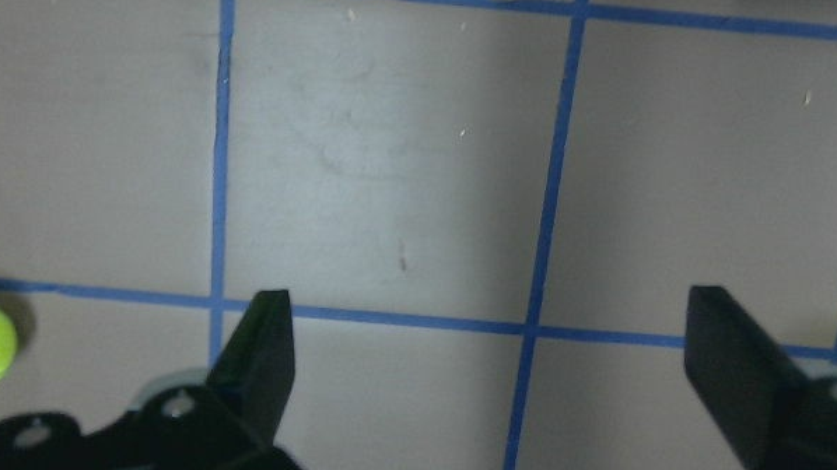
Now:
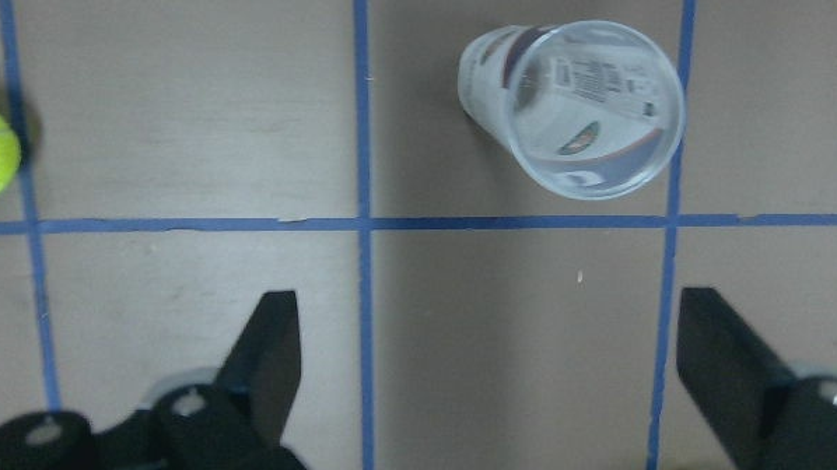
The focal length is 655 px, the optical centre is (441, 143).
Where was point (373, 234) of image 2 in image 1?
[587, 22]
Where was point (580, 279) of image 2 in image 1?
[807, 100]
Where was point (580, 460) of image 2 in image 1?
[772, 315]
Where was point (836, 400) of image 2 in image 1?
on the gripper
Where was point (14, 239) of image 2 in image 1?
out of view
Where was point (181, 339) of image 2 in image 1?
[366, 123]
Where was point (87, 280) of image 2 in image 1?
[276, 45]
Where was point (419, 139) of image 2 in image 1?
out of view
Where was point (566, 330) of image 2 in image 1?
[781, 163]
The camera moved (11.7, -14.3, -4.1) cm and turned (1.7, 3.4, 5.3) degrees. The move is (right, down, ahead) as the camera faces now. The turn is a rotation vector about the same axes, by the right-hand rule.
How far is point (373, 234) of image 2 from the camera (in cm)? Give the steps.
Match in image 1: (587, 22)
Lens distortion: small
Corrected for the turn = (587, 22) rotated by (-1.7, -3.4, -5.3) degrees = (535, 32)
Shift in y = 32 − 234 = -202 px
Pixels from centre = 32 − 143 = -111 px
Depth = (focal length × move down − pixels from centre × move ahead) / shift = (655 × (-14.3) − (-111) × (-4.1)) / (-202) = (-9366.5 − 455.1) / (-202) = -9821.6 / (-202) = 48.6 cm
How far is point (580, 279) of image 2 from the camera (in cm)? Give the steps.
Match in image 1: (807, 100)
Lens distortion: small
Corrected for the turn = (807, 100) rotated by (-1.7, -3.4, -5.3) degrees = (752, 90)
Shift in y = 90 − 279 = -189 px
Pixels from centre = 90 − 143 = -53 px
Depth = (focal length × move down − pixels from centre × move ahead) / shift = (655 × (-14.3) − (-53) × (-4.1)) / (-189) = (-9366.5 − 217.3) / (-189) = -9583.8 / (-189) = 50.7 cm
